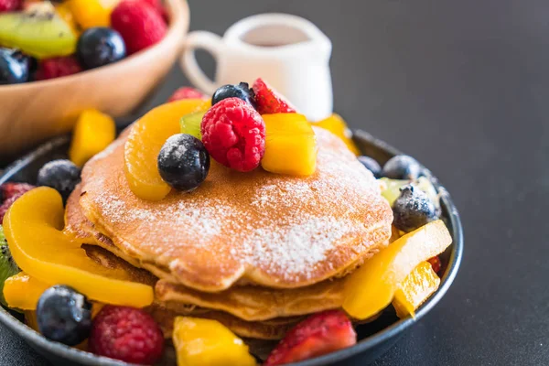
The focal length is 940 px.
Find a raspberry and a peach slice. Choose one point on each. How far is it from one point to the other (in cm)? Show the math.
Raspberry: pixel (234, 134), depth ≈ 29.0 cm
Peach slice: pixel (64, 252), depth ≈ 28.8 cm
Gap in the image plane ≈ 6.4 cm
Depth gap = 29.0 − 28.8 = 0.2 cm
Distance = √(gap in the image plane² + depth gap²) = √(6.4² + 0.2²) = 6.4 cm
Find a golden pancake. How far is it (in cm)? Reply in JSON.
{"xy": [244, 221], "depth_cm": 28.8}
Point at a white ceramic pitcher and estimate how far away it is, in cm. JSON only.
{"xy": [269, 59], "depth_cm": 41.6}
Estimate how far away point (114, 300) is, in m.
0.276
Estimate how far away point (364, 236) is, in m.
0.288
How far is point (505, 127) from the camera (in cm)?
45.7
